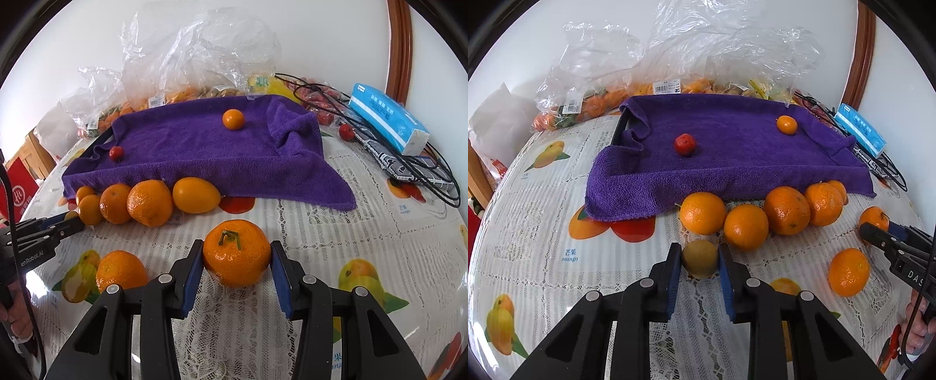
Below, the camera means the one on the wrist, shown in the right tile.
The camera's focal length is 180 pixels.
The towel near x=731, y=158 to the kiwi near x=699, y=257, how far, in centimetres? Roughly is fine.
13 cm
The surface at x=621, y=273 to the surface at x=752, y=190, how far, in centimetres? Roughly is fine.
12 cm
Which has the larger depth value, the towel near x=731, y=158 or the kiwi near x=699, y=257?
the towel
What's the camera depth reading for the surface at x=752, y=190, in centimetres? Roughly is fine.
14 cm
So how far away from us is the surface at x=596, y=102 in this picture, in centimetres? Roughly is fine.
25 cm
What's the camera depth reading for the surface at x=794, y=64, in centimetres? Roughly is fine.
21 cm
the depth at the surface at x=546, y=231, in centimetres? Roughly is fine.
12 cm
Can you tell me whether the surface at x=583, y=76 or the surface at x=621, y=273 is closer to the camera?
the surface at x=621, y=273
